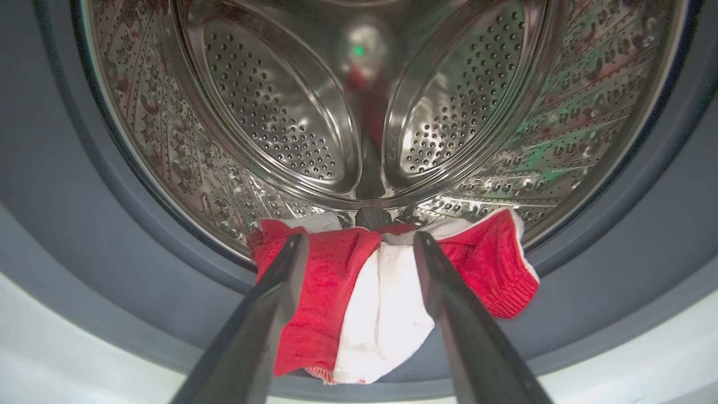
Guess how far the grey rubber gasket at pixel <112, 240> is from the lens. Report lengths in cm. Answer: 14.2 centimetres
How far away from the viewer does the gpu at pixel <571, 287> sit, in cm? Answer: I don't see the gpu anywhere in the frame.
Range to the surface at <75, 382>, in cm? Answer: 15.0 centimetres
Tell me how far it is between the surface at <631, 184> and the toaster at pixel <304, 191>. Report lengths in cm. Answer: I can't find the toaster in this picture.
